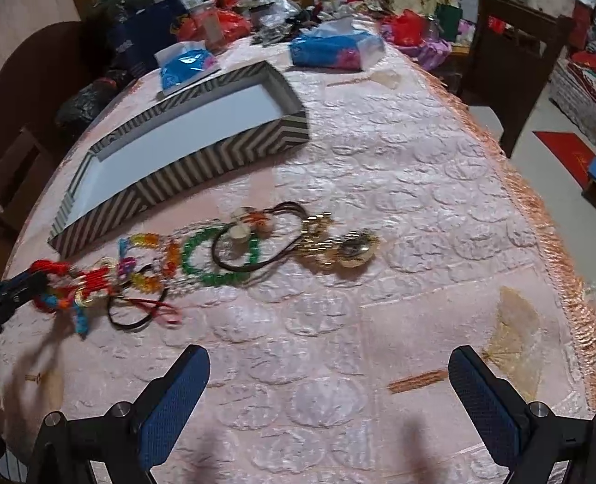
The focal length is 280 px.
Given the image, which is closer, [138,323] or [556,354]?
[556,354]

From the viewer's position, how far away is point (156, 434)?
0.198ft

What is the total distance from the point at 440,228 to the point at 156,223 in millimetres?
246

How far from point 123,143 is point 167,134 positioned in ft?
0.354

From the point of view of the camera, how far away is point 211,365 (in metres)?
0.160

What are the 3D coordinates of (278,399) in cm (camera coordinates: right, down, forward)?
(-1.3, 8.7, 14.1)

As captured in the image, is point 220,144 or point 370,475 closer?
point 370,475

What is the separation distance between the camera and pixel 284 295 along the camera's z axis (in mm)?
179

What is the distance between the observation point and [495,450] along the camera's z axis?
52mm

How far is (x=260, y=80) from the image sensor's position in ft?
1.300

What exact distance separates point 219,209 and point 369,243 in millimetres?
133

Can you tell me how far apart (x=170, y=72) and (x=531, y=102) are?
839mm

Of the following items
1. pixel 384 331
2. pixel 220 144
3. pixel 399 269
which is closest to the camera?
pixel 384 331

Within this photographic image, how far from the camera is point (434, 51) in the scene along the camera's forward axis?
130.3cm

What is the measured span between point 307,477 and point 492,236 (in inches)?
7.75

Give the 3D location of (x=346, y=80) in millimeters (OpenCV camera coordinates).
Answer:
(63, -235, 358)

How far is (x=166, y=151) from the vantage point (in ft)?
1.091

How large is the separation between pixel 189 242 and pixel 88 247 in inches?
6.23

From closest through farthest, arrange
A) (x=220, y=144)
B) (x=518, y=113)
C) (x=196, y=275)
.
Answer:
(x=196, y=275) < (x=220, y=144) < (x=518, y=113)

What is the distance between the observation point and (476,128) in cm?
24.2

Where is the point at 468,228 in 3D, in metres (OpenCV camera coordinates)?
(0.122, -0.012, 0.178)

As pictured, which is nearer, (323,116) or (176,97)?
(323,116)

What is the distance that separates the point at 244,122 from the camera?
0.325m
